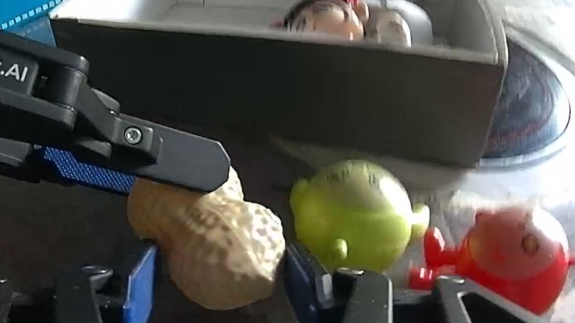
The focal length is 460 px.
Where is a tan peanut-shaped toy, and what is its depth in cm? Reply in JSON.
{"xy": [222, 242], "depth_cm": 12.7}
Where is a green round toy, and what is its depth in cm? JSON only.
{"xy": [352, 211], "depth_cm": 16.7}
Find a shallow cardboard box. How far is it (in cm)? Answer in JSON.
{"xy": [284, 93], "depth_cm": 25.9}
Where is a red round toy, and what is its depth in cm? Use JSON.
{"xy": [513, 247], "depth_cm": 14.0}
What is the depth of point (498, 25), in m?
0.239
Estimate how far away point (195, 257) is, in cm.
12.7
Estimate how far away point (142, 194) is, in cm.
16.0
